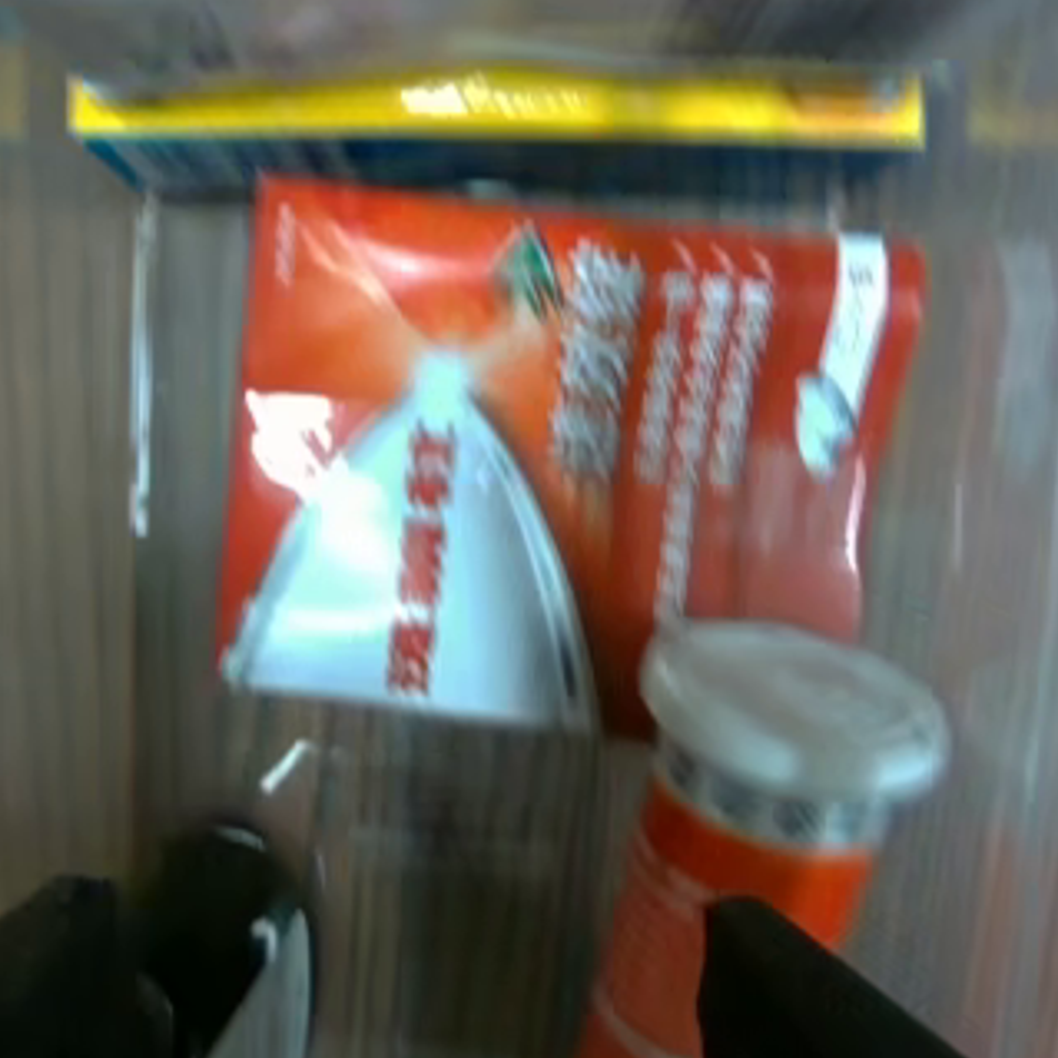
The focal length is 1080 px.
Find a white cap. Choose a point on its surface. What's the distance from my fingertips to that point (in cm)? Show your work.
Where the fingertips would meet: at (395, 936), depth ≈ 9.5 cm
White cap: at (794, 714), depth ≈ 12.0 cm
Forward = object depth - fingertip depth = 12.0 - 9.5 = 2.5 cm
Right of the fingertips ≈ 4.4 cm
Down from the fingertips ≈ -1.6 cm
Distance = √(forward² + right² + down²) = √(2.5² + 4.4² + (-1.6)²) = 5.3 cm
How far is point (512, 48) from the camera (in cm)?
12.9
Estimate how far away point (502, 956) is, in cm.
18.7
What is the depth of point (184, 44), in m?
0.123
